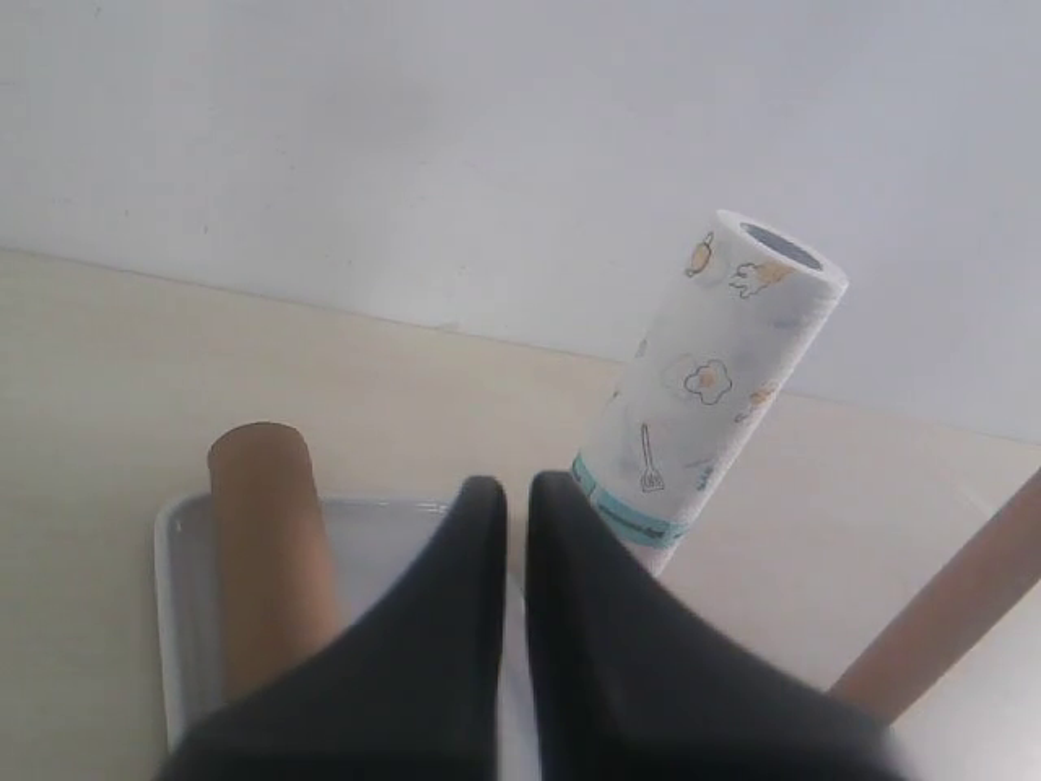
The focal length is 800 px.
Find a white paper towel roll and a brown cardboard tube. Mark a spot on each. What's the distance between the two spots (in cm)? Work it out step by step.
White paper towel roll: at (753, 296), depth ≈ 40.5 cm
Brown cardboard tube: at (280, 610), depth ≈ 34.3 cm
Difference in the image plane ≈ 26.0 cm
Depth difference = 40.5 - 34.3 = 6.2 cm
Distance = √(difference in the image plane² + depth difference²) = √(26.0² + 6.2²) = 26.7 cm
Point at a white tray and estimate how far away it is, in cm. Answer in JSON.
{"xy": [378, 537], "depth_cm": 46.3}
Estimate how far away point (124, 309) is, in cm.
55.4
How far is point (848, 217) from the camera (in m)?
0.795
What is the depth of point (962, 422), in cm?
110.0
